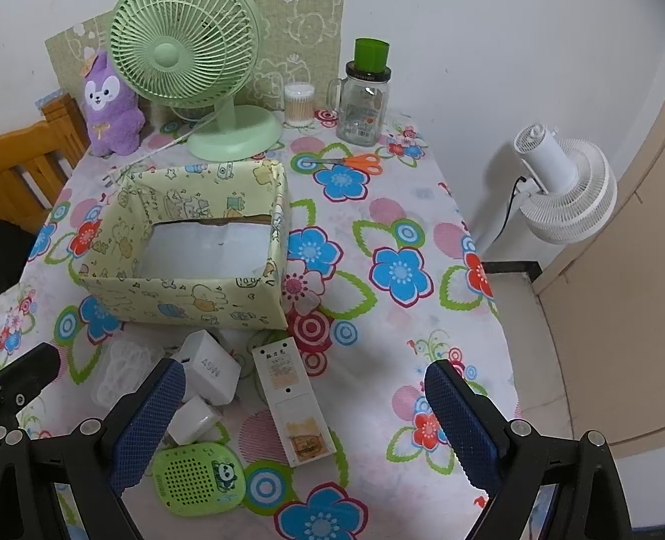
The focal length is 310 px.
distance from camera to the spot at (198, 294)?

23.6 cm

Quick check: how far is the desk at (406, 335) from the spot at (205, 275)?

23.9 cm

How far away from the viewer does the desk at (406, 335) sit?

32.7 cm

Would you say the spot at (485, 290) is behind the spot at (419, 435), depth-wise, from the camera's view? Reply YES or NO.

YES

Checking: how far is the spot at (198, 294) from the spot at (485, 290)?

34.1 cm

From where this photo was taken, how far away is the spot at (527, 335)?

115.5 cm

